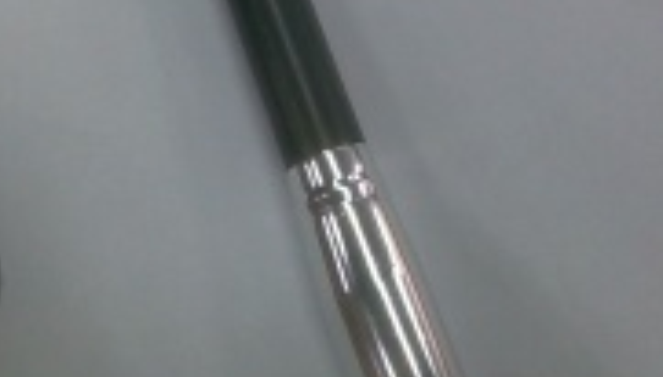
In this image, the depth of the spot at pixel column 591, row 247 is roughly 16.6 centimeters.
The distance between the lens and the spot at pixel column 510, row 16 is 17.2 centimeters.
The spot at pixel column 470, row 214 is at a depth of 16.6 centimeters.
